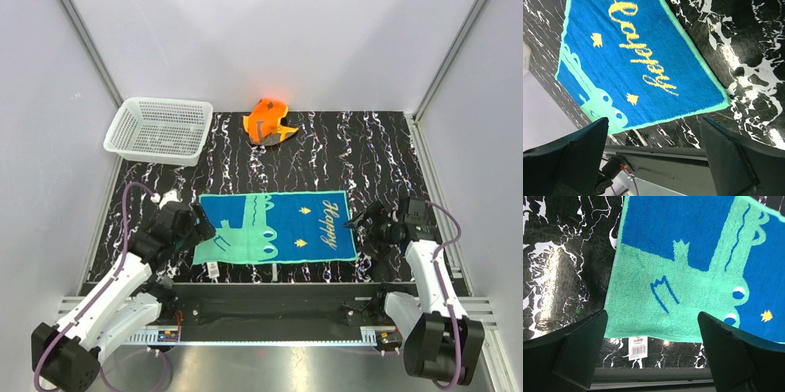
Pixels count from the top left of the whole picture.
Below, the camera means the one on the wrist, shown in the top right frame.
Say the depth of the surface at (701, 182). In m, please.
0.323
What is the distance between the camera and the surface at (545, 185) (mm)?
66
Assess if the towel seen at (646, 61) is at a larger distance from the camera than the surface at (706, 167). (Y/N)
N
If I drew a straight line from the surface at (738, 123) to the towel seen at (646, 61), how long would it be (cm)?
14.2
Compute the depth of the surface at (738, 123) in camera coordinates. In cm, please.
18.8
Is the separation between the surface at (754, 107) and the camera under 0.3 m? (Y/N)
Y
